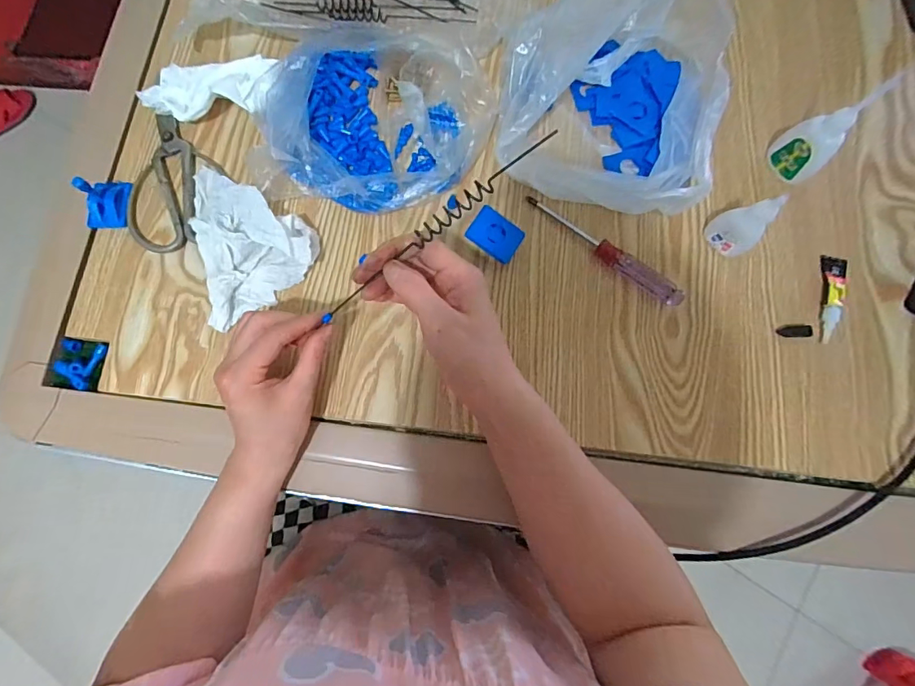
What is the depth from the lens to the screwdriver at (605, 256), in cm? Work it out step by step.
Edges: (526, 197), (681, 302)
Actual size across the view ≈ 15.8 cm
Size in the image = √((681 − 526)² + (302 − 197)²) = 187 px
Focal length ≈ 470 px
Distance = focal length × actual size ÷ size in the image = 470 × 15.8 ÷ 187 = 39.7 cm
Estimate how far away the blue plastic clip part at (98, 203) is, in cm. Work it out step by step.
Edges: (71, 185), (133, 185)
Actual size across the view ≈ 5.4 cm
Size in the image = 133 − 71 = 62 px
Distance = focal length × actual size ÷ size in the image = 470 × 5.4 ÷ 62 = 40.9 cm
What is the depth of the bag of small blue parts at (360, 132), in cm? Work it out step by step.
Edges: (255, 117), (493, 117)
Actual size across the view ≈ 20.8 cm
Size in the image = 493 − 255 = 238 px
Distance = focal length × actual size ÷ size in the image = 470 × 20.8 ÷ 238 = 41.1 cm
